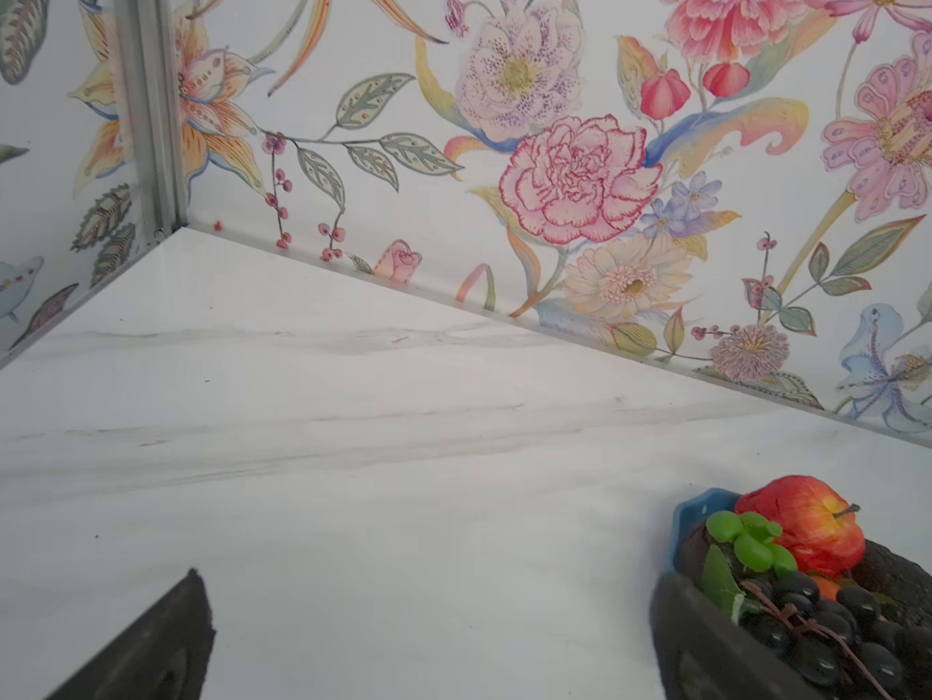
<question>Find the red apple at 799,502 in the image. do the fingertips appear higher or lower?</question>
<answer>In the image, the fingertips appear lower than the red apple at 799,502.</answer>
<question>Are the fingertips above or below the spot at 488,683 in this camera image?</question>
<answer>The fingertips appear above the spot at 488,683 in the camera image.</answer>
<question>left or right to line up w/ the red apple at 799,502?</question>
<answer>To center on the red apple at 799,502, the arm must translate right.</answer>
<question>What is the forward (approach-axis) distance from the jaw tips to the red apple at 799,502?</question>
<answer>Along the gripper's pointing direction, the red apple at 799,502 lies ahead of the fingertips by 6.8 inches.</answer>
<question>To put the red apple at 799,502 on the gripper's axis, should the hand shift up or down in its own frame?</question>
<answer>For pointing at the red apple at 799,502, the required vertical shift in the gripper's frame is down.</answer>
